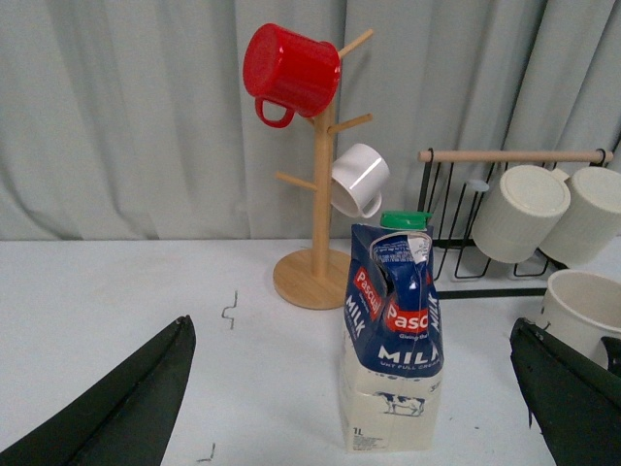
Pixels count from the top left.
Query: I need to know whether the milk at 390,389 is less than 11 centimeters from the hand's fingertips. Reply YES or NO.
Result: NO
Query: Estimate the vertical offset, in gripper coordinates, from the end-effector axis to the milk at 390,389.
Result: down by 16.1 centimeters
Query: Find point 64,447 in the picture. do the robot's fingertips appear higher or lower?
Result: higher
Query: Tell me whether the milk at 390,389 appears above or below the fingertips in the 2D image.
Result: below
